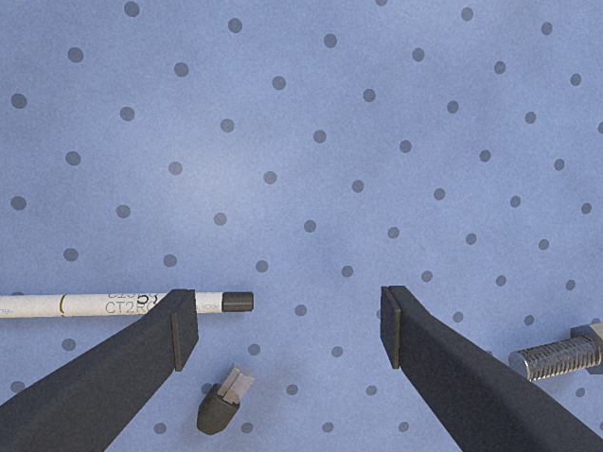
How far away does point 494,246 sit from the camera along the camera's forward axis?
20.9 centimetres

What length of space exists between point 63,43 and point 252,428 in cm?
19.9

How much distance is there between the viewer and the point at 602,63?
202 millimetres

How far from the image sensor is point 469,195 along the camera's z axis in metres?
0.20

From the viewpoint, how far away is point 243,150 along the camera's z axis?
0.18 m

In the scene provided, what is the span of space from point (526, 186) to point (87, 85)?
0.21m

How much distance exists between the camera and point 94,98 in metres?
0.17

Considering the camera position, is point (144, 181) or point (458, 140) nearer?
point (144, 181)

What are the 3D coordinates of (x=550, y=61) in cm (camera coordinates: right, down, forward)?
(12.4, -8.2, 19.7)

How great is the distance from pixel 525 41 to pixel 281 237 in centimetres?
15.3

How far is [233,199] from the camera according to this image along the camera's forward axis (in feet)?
0.60

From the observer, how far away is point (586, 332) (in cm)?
21.4

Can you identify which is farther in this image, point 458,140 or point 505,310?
point 505,310

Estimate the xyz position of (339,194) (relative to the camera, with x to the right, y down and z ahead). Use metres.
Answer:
(0.018, -0.015, 0.191)

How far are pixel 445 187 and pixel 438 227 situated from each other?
0.02 metres

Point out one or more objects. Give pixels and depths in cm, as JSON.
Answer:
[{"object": "plug", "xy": [223, 400], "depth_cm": 18.5}, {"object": "bolt", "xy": [575, 354], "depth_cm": 20.6}, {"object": "pen", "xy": [90, 304], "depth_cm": 17.1}]

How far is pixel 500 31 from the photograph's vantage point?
19.0 cm
